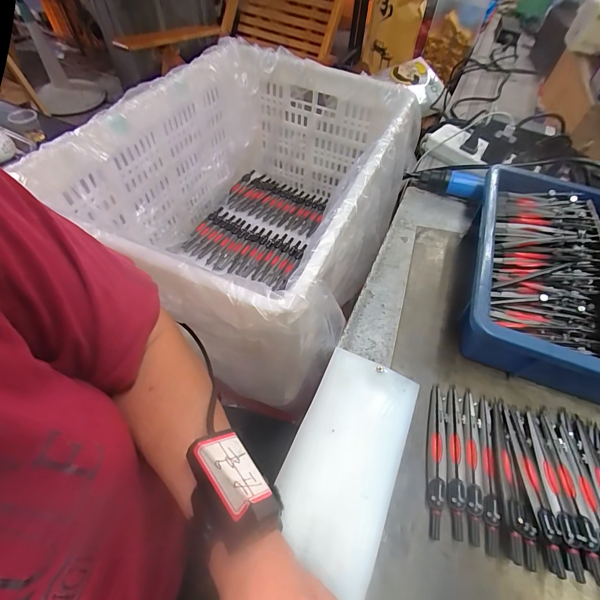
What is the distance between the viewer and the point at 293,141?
26.53 inches

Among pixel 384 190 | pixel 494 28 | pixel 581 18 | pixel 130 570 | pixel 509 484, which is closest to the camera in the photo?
pixel 130 570

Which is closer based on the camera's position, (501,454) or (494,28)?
(501,454)

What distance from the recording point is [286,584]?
217 mm

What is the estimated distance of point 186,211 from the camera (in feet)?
2.106

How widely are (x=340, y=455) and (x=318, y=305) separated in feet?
0.439

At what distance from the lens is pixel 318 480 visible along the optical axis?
28.5cm

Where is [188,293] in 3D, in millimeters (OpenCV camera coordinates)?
(-102, -6, 317)

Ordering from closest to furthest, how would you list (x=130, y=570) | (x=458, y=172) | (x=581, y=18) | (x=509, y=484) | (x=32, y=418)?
1. (x=32, y=418)
2. (x=130, y=570)
3. (x=509, y=484)
4. (x=458, y=172)
5. (x=581, y=18)

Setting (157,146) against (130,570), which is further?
(157,146)

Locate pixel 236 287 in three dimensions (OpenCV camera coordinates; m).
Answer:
(-0.054, -0.011, 0.292)

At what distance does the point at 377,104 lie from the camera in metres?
0.554

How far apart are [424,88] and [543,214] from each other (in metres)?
0.545

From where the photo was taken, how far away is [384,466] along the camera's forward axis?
297 millimetres

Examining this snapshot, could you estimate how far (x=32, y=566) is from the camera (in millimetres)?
172

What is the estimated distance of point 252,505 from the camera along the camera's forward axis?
0.194 m

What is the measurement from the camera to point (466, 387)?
342 mm

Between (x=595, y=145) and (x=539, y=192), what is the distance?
0.255 metres

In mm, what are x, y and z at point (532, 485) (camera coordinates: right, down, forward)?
(198, 158, 281)

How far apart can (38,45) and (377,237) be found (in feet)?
7.138

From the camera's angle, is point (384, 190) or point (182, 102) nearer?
point (384, 190)

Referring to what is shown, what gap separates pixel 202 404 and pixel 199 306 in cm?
9.7

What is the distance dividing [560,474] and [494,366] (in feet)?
0.354
